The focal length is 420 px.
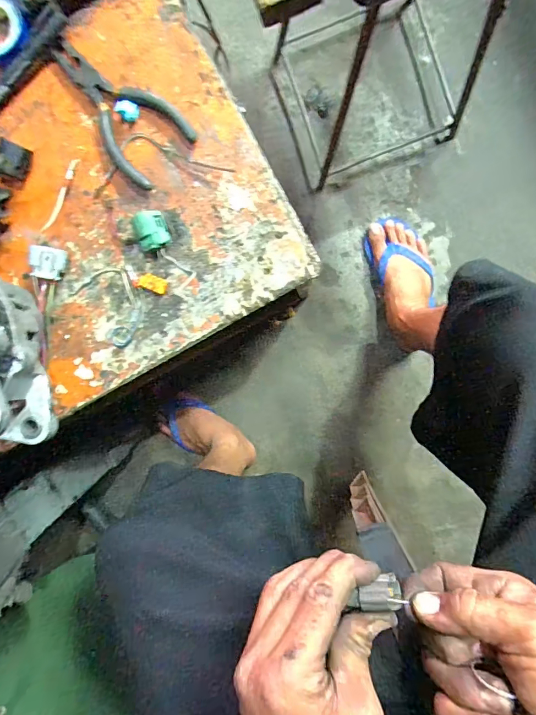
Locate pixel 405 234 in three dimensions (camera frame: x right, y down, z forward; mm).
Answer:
(257, -229, 783)

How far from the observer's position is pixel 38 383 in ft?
1.120

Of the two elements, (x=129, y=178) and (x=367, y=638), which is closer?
(x=367, y=638)

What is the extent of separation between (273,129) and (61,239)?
22.89 inches

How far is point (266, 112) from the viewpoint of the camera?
0.802m

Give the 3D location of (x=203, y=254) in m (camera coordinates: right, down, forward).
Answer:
(-0.055, -0.089, 0.362)

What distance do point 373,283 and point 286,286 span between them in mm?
519

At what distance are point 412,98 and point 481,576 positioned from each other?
82.8cm

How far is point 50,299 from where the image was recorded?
1.214ft

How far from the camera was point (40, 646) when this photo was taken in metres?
0.822

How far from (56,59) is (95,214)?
125mm

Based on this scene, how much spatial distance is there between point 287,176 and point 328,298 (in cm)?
25.0

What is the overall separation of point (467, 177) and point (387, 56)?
0.269 meters

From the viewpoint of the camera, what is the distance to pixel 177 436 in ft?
2.794

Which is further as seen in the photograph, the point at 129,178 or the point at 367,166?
the point at 367,166

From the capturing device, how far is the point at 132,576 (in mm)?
876

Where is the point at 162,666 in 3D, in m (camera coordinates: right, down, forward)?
(-0.220, 0.645, 0.875)

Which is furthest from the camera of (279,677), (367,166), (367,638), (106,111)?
(367,166)

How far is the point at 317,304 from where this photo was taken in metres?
0.835

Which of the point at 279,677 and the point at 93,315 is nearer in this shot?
the point at 279,677

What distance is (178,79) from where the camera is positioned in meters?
0.344

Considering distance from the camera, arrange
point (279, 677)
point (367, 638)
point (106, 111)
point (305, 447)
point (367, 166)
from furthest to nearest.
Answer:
point (305, 447), point (367, 166), point (106, 111), point (367, 638), point (279, 677)

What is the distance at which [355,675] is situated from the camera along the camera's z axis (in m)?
0.238
